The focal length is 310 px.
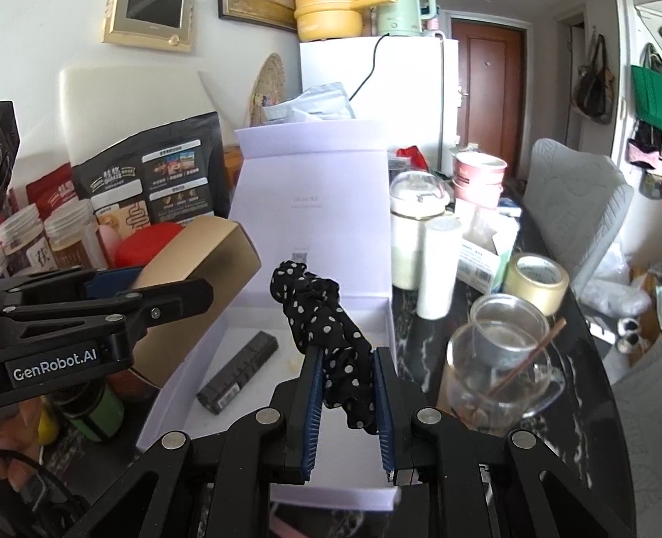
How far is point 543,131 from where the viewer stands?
96.78 inches

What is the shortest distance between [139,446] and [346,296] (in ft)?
0.902

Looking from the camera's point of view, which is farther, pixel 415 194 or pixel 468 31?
pixel 468 31

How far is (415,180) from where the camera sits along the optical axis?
39.8 cm

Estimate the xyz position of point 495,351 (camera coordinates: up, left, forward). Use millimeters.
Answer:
(-70, -138, 230)

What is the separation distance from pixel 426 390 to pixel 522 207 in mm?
664

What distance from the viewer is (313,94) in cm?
54.0

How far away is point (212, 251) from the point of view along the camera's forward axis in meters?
0.160

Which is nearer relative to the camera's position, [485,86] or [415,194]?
[415,194]

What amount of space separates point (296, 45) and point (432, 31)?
50.9 centimetres

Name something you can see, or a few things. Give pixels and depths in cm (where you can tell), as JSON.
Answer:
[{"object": "black polka-dot scrunchie", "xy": [327, 328], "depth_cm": 12.5}, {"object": "gold box", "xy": [203, 257], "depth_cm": 15.8}, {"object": "black marble table", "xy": [584, 383], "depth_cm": 26.9}, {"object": "glass mug", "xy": [497, 373]}]

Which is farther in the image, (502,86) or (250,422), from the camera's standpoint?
(502,86)

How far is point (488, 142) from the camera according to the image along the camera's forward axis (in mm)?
3220

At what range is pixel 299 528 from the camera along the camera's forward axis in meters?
0.195

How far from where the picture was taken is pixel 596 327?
1.089 metres

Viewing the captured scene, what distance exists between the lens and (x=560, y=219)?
559mm

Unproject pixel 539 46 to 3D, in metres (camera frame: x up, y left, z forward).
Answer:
(2.380, -2.155, 2.119)

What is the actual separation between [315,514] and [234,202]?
39.9 centimetres
